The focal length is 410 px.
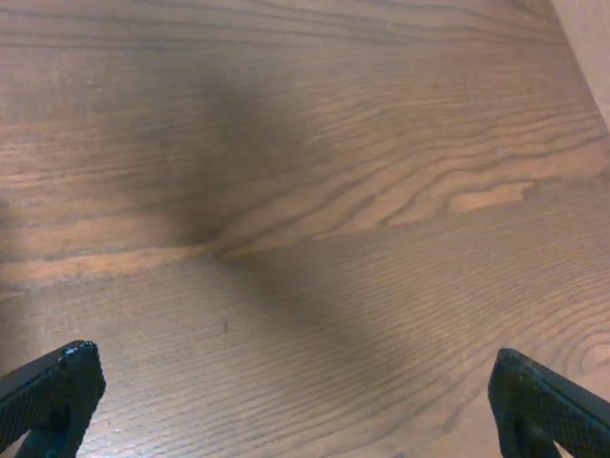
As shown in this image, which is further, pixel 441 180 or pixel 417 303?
pixel 441 180

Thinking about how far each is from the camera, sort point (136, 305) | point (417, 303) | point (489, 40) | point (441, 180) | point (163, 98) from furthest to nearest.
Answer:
point (489, 40)
point (441, 180)
point (417, 303)
point (163, 98)
point (136, 305)

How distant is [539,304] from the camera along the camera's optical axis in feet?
1.356

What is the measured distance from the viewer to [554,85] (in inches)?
20.39

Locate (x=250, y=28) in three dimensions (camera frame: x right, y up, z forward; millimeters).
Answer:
(-52, 193, 393)

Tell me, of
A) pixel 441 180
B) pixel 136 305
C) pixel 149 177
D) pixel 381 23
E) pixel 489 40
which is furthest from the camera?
pixel 489 40

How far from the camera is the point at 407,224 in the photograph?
0.388m

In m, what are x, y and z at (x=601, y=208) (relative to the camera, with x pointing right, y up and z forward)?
(0.341, 0.024, 0.482)

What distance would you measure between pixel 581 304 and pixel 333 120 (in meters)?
0.316

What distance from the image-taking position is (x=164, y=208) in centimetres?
31.9

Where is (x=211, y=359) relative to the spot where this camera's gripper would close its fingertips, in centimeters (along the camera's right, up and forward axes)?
(-6.5, -6.1, 20.5)

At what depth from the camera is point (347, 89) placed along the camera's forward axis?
0.411 metres

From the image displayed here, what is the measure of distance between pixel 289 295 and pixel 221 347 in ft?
0.217

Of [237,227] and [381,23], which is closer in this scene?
[237,227]

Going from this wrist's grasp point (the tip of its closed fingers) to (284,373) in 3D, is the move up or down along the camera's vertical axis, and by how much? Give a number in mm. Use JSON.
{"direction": "down", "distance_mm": 75}

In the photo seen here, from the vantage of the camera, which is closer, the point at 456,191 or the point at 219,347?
the point at 219,347

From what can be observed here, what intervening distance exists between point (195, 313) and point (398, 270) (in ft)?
0.591

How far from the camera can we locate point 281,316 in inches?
12.82

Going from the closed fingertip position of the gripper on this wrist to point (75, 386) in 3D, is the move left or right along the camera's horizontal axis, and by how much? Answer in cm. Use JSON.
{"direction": "left", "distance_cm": 4.4}

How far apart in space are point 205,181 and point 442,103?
0.895 ft

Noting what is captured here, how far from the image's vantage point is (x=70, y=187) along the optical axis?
11.80 inches

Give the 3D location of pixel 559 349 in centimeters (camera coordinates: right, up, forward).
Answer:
(24.7, -11.6, 40.6)

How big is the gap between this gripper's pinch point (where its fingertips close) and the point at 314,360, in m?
0.240

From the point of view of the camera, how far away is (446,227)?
403 mm

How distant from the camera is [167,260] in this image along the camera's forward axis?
0.309 metres

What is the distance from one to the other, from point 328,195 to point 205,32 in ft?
0.619

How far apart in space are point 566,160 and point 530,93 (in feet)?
0.297
